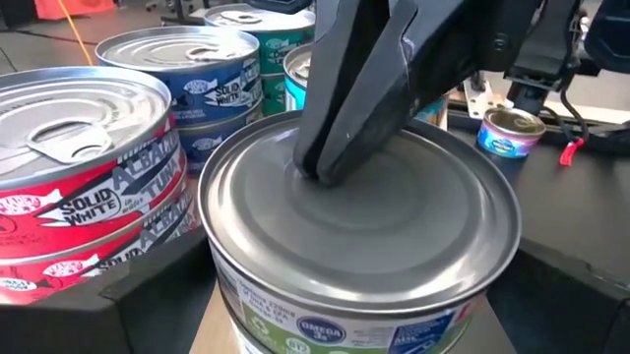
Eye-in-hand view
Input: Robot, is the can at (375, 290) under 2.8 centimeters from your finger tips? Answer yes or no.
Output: no
